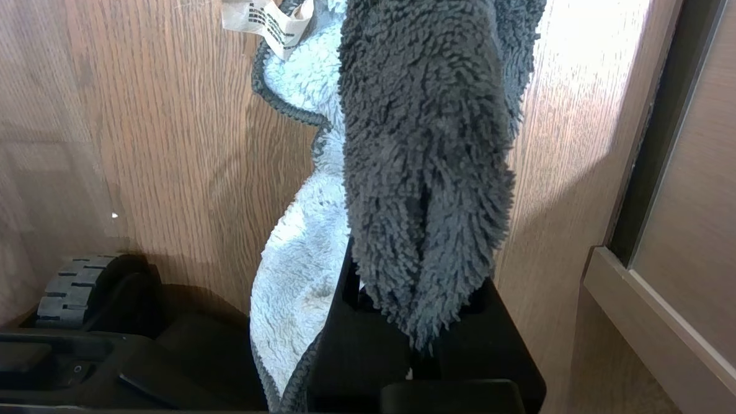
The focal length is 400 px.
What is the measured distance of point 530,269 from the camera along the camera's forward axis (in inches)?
21.49

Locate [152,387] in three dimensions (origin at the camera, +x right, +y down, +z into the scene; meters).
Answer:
(-0.177, 0.148, 0.327)

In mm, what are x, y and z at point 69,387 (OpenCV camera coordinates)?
(-235, 142, 311)

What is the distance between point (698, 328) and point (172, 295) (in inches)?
23.97

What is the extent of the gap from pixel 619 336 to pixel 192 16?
718 mm

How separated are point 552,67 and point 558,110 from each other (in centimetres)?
5.0

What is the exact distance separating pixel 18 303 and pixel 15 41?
1.216ft

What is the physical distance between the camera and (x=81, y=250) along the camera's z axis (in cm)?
52.8

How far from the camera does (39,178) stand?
0.49 metres

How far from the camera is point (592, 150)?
0.47 metres

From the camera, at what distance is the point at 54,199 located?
0.50 metres

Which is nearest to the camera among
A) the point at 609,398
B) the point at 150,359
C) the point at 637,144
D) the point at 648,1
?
the point at 150,359

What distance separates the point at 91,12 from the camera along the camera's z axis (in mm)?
409

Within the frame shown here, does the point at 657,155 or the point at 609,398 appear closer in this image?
the point at 657,155

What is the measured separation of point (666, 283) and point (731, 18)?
0.25 m

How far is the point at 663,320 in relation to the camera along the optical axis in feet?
1.27

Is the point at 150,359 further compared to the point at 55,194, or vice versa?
the point at 55,194

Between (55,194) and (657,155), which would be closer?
(657,155)

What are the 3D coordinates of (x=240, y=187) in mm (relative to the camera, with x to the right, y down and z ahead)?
(-158, -25, 489)

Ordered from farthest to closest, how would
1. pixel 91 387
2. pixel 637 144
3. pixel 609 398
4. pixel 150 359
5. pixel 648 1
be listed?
pixel 609 398, pixel 637 144, pixel 648 1, pixel 150 359, pixel 91 387

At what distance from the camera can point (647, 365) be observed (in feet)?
1.34

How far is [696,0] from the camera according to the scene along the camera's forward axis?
1.204 ft

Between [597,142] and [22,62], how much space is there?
2.160 feet
